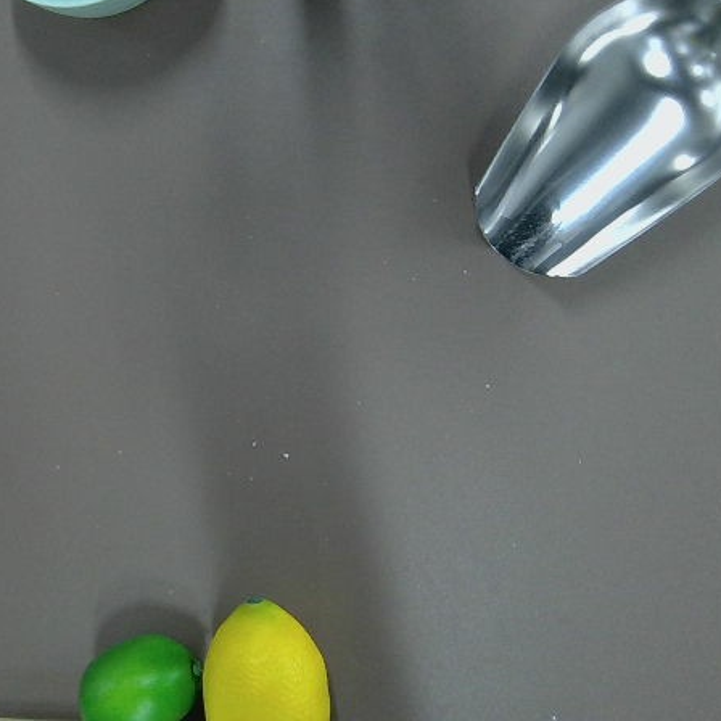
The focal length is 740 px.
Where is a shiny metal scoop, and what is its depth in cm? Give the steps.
Pixel: (650, 102)
Edges: (579, 32), (699, 192)
Apparent span = sqrt((699 - 579)^2 + (192 - 32)^2) = 200 px
Physical span ≈ 9.7 cm
Distance from the camera = focal length * physical span / apparent span = 740 * 9.7 / 200 = 35.9 cm
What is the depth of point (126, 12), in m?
0.45
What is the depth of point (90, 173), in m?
0.45
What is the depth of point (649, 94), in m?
0.36
